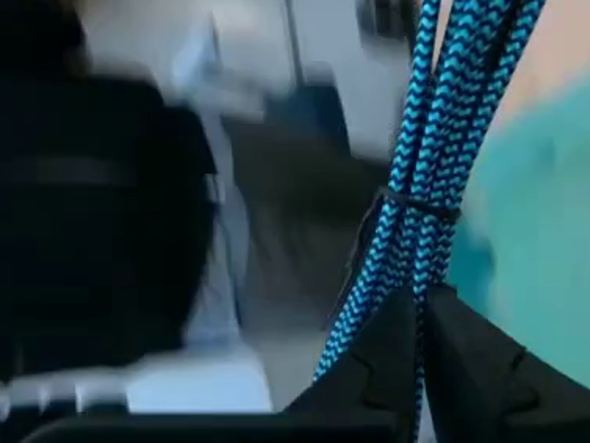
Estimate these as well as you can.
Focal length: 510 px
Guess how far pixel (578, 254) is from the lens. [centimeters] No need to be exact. 30 centimeters
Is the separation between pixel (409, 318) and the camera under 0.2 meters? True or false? true
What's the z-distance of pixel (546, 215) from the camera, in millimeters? 317 millimeters
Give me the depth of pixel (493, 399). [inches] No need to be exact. 2 inches
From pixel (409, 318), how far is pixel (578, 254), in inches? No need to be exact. 10 inches
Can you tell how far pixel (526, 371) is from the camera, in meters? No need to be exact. 0.06 meters
